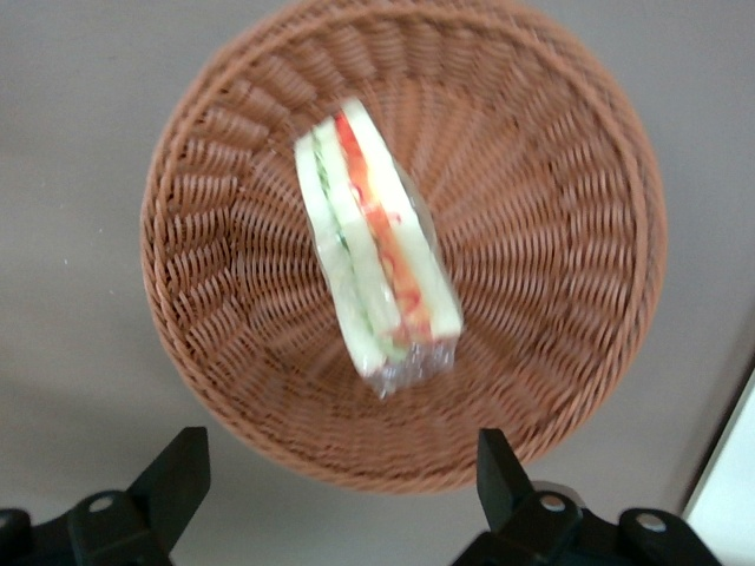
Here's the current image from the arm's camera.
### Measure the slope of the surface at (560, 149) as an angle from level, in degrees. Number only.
60

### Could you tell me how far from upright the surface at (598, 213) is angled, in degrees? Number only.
22

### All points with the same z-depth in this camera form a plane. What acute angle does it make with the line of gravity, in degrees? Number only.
75

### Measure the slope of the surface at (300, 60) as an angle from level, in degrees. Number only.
63

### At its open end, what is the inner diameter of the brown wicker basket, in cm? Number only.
27.3

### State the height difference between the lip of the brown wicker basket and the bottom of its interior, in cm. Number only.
4.5

